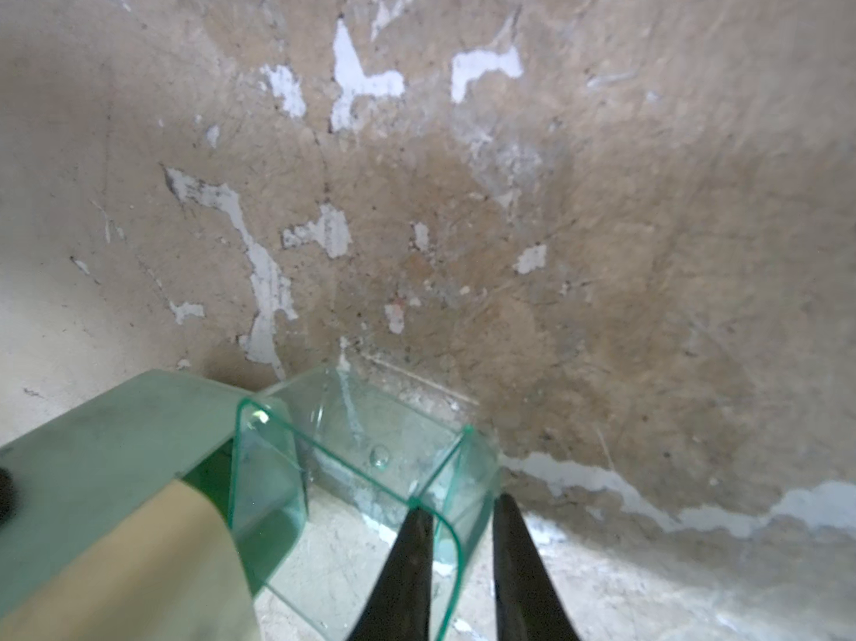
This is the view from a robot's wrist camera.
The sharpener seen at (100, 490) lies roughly 7.9 centimetres from the fingertips.
